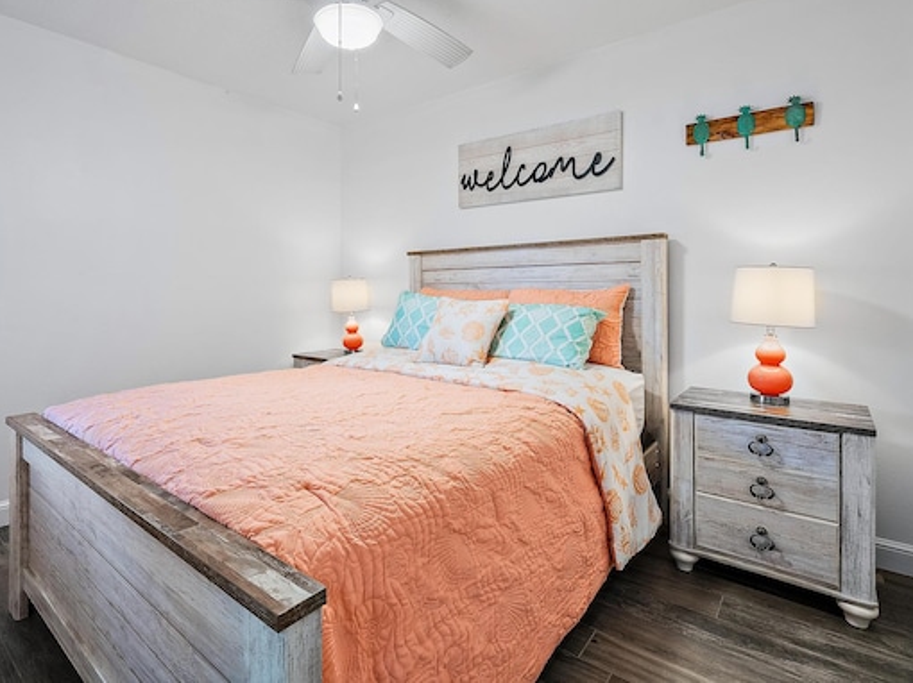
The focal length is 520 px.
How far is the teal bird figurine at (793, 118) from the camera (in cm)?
224.3
